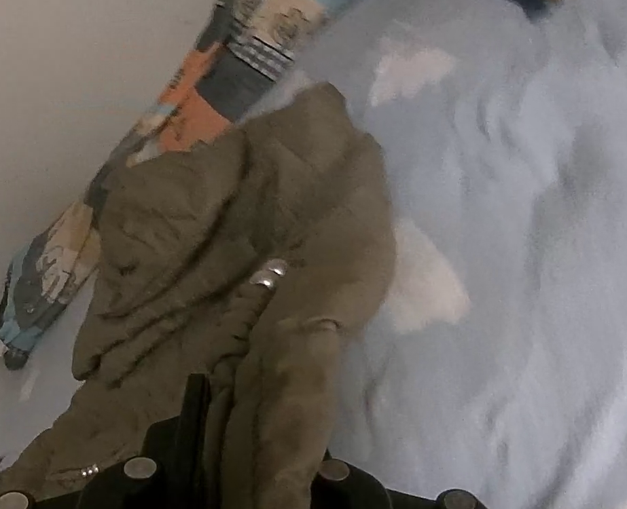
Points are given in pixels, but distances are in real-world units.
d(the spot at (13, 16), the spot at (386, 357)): 143.8 centimetres
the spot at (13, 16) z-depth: 91.2 centimetres
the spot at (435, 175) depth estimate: 33.7 centimetres
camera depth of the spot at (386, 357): 27.4 centimetres
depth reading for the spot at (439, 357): 25.0 centimetres
